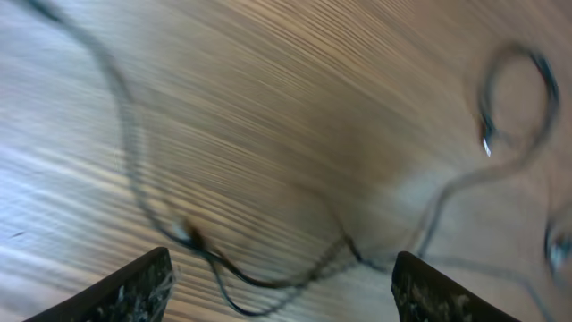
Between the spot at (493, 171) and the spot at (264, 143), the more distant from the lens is the spot at (493, 171).
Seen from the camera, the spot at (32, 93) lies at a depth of 17.4 centimetres.
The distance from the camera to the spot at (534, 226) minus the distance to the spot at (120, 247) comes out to 11.5 centimetres.
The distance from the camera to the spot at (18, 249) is 19.2 centimetres.
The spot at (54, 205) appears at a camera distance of 19.1 centimetres.
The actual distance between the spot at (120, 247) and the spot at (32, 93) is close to 11.4 centimetres.
